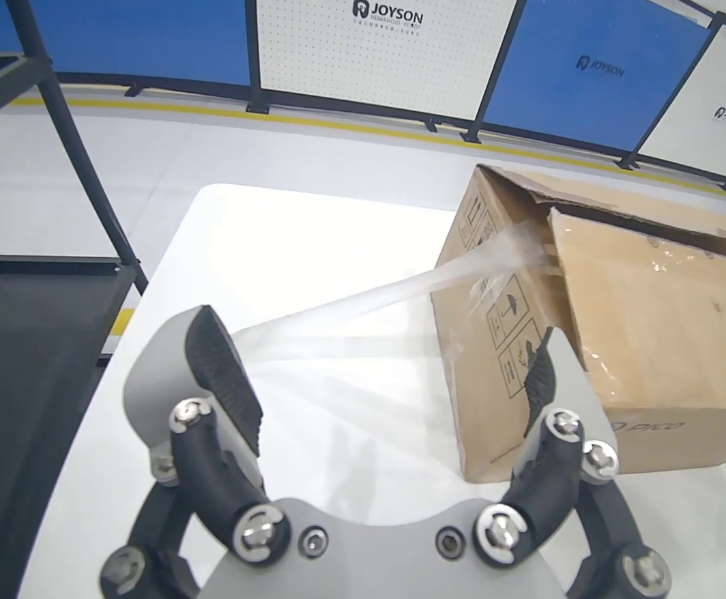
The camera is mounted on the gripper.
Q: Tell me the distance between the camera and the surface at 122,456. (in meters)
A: 0.25
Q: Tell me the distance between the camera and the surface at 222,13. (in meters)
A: 1.76
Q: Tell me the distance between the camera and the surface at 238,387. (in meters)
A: 0.10
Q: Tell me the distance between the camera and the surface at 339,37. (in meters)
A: 1.90
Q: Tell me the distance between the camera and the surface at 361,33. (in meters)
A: 1.90
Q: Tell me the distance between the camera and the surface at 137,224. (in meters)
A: 1.32
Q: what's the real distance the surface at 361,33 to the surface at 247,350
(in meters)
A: 2.24
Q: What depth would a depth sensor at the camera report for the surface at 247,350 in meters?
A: 0.32
